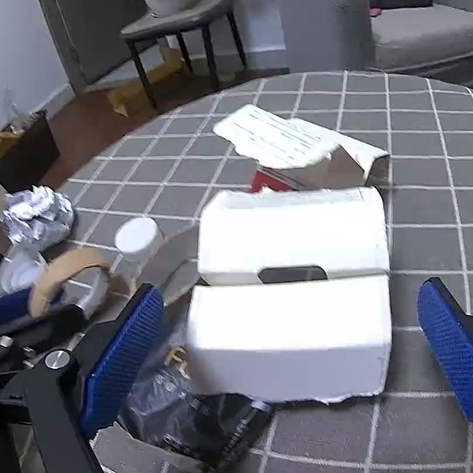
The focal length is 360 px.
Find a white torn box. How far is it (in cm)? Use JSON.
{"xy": [298, 152], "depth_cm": 16.5}
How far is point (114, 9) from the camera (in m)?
2.165
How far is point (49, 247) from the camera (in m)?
0.223
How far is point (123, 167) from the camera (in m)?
0.289
